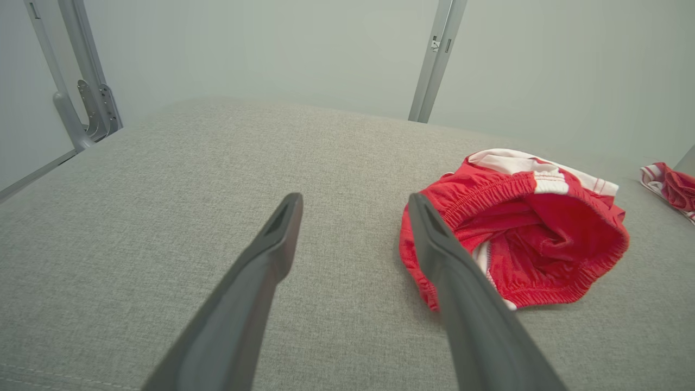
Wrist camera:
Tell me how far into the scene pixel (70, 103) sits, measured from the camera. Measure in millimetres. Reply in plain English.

719 millimetres.

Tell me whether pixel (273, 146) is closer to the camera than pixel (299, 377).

No

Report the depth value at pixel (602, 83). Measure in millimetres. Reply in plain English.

760 millimetres or so.

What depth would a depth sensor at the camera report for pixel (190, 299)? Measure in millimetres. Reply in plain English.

About 189 millimetres from the camera.

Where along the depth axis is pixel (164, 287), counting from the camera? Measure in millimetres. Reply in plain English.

Estimated at 192 millimetres.

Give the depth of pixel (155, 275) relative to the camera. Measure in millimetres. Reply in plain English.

Its depth is about 197 millimetres.

